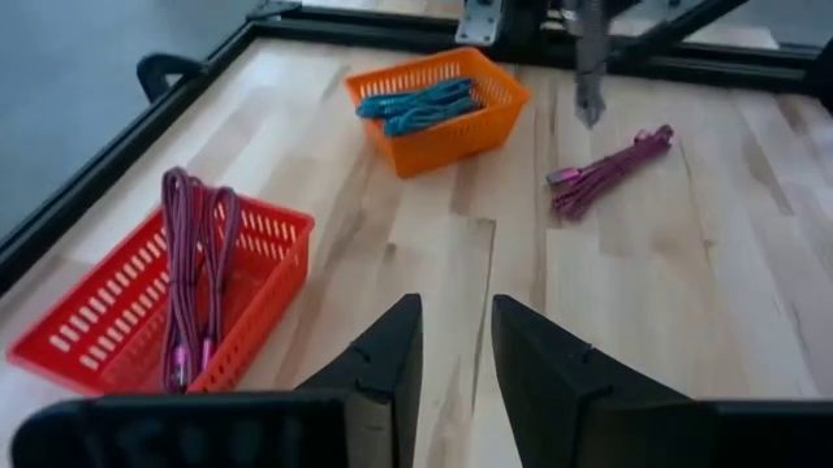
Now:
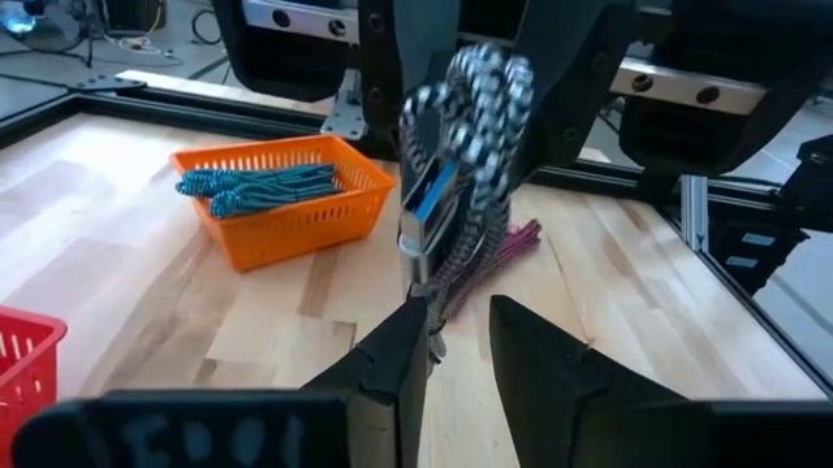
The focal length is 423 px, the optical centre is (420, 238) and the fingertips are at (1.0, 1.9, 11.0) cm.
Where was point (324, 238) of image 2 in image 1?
[468, 148]
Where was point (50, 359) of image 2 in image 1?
[306, 242]
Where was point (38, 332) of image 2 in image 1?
[298, 223]
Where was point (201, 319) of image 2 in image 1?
[379, 215]
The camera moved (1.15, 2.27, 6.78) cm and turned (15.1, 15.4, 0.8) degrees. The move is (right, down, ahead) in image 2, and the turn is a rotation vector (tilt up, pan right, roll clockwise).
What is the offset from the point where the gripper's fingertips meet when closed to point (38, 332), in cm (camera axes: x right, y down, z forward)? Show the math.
In image 1: (298, 223)
Lens distortion: small
With the camera's turn undone = (298, 223) rotated by (-15.1, -15.4, -0.8) degrees = (155, 345)
Shift in x = 155 - 38 = 117 px
Pixels from centre = 155 - 420 = -265 px
Depth = (focal length · move right - pixels from centre · move ahead) / shift = (423 · 1.15 - (-265) · 6.78) / 117 = (486.45 - (-1796.7)) / 117 = 2283.15 / 117 = 19.5 cm
Right of the camera ≈ -17.8 cm
Down from the camera ≈ 4.4 cm
From the fingertips = (right, down, depth) - fingertips = (-17.8, 4.4, 19.5) - (1.0, 1.9, 11.0) = (-18.8, 2.5, 8.5) cm
Would the fingertips close on that exact spot? no
